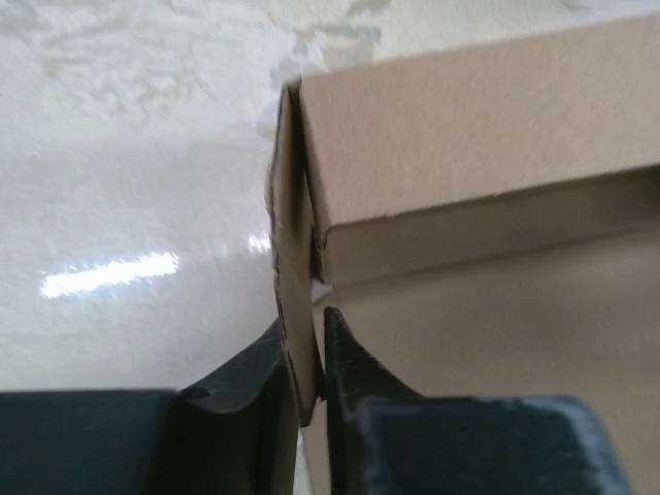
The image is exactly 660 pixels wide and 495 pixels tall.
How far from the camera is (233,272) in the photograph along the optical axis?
0.628 ft

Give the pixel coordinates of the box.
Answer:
(474, 134)

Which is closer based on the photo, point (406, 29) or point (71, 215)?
point (71, 215)

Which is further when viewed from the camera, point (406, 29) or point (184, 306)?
point (406, 29)

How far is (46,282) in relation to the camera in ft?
0.579

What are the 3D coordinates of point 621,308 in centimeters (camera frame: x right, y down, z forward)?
(15.4, 3.1, 21.5)

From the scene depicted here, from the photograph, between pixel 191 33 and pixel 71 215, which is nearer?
pixel 71 215

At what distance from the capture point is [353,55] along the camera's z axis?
216mm

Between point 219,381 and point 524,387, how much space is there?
17.7 centimetres

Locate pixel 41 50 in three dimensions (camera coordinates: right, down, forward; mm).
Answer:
(-140, -95, 188)

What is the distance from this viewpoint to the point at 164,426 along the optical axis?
0.120 feet

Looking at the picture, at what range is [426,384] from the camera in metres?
0.200

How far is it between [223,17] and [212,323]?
6.14 inches

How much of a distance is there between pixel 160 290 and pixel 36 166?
0.080 meters

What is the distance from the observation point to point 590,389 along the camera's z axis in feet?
0.688

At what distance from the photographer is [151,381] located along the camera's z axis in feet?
0.588

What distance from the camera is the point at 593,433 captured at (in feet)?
0.105
